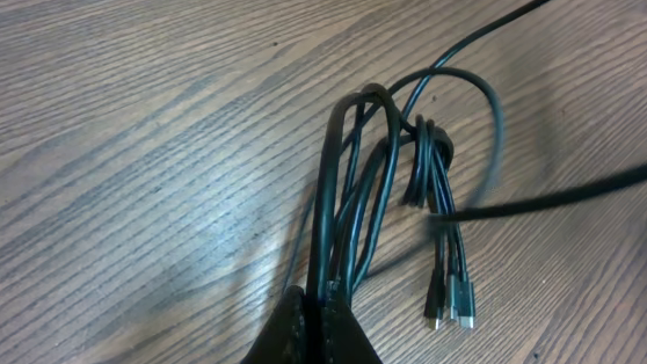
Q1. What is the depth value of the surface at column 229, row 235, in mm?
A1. roughly 241 millimeters

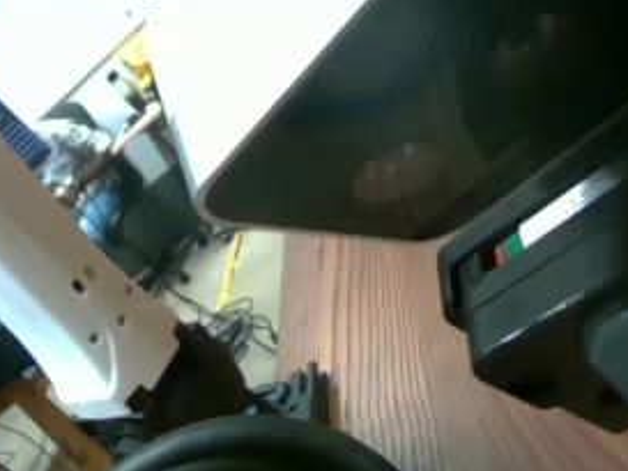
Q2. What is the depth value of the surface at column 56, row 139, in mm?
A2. roughly 3352 millimeters

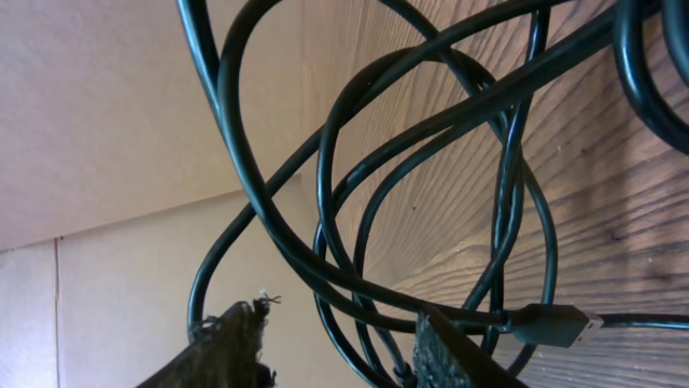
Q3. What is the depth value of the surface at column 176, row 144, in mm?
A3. roughly 673 millimeters

